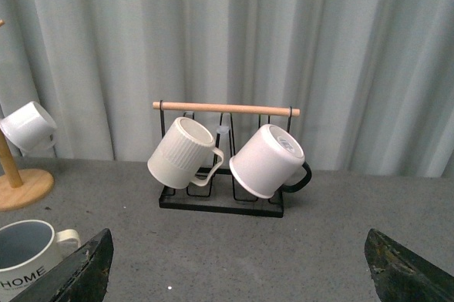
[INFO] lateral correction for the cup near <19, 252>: left
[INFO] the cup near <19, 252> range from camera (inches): 15
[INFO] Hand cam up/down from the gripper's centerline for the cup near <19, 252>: down
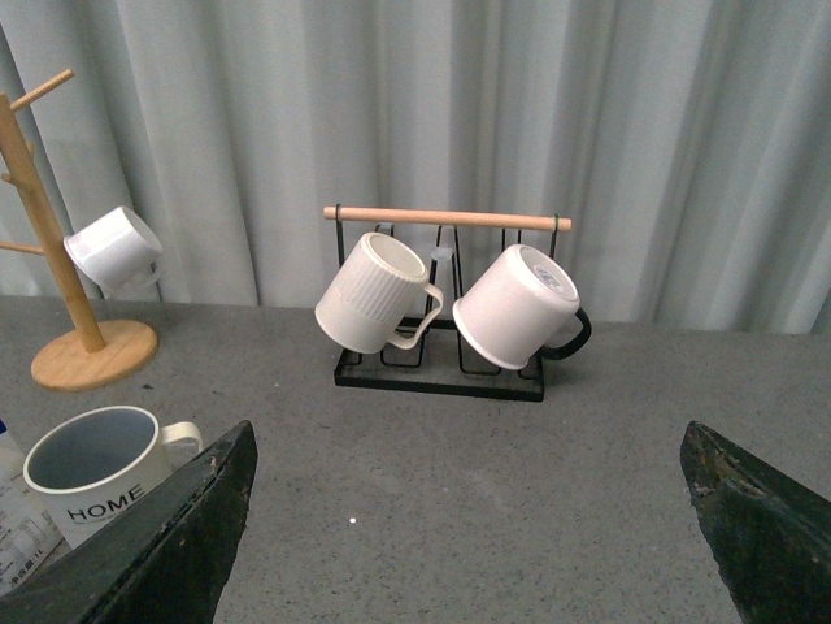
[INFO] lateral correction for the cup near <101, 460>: left
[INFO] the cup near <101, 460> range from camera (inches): 15
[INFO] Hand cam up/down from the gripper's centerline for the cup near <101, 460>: down
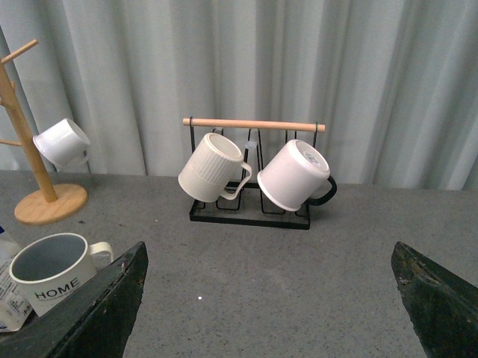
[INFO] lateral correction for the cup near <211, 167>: left
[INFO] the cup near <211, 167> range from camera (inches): 19
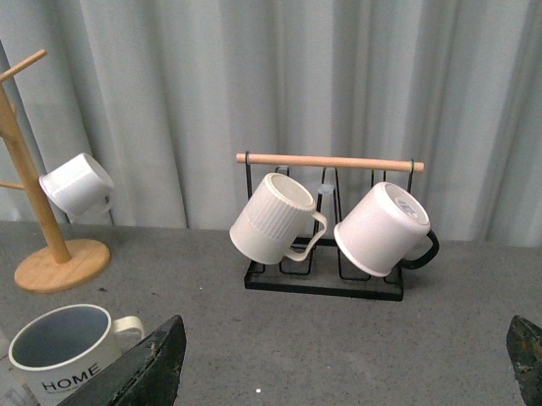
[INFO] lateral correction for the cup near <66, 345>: left
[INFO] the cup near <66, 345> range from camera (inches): 15
